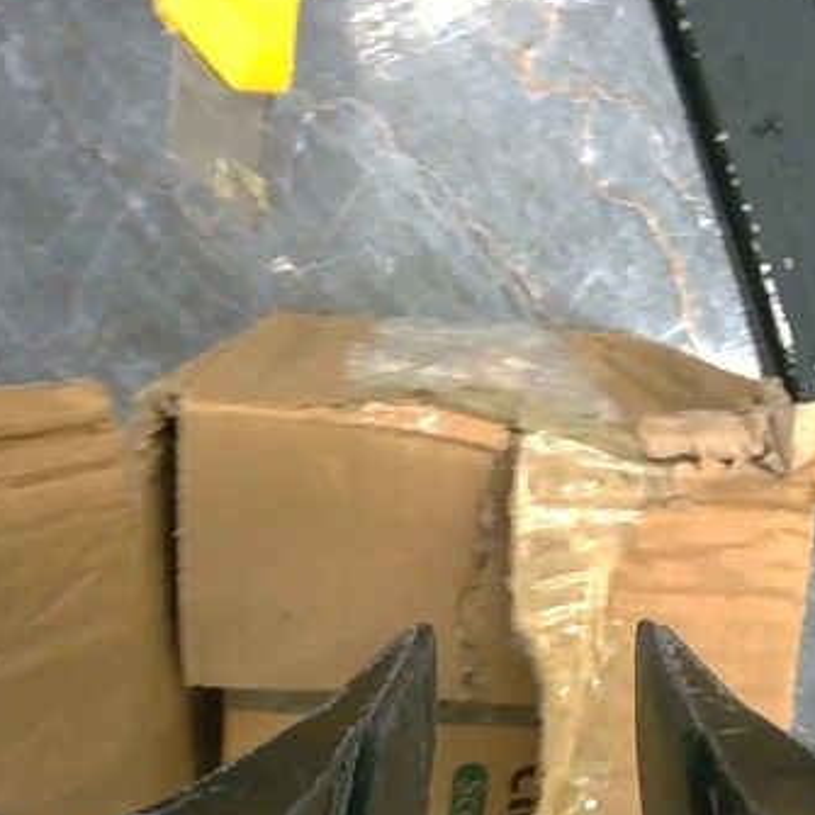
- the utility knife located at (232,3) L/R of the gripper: Left.
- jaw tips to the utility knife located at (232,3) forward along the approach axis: 2.5 in.
